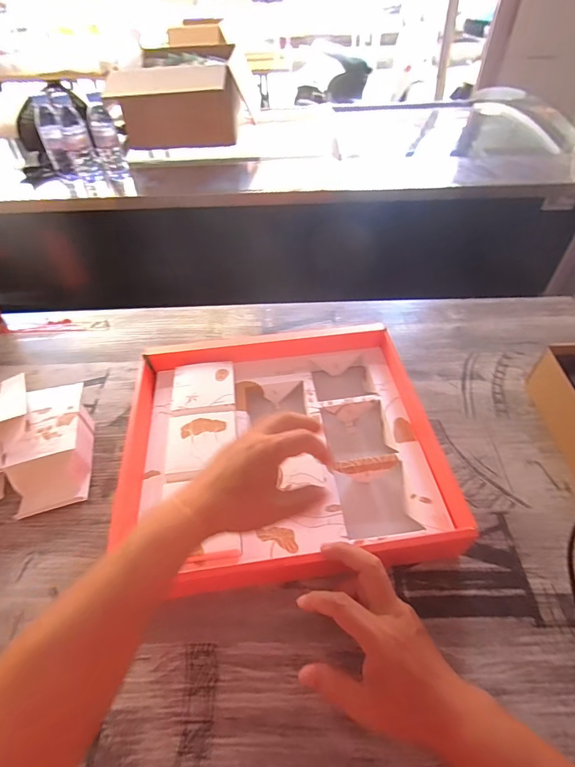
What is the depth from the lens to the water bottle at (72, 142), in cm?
97.6
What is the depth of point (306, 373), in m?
0.491
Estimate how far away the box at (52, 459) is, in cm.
54.3
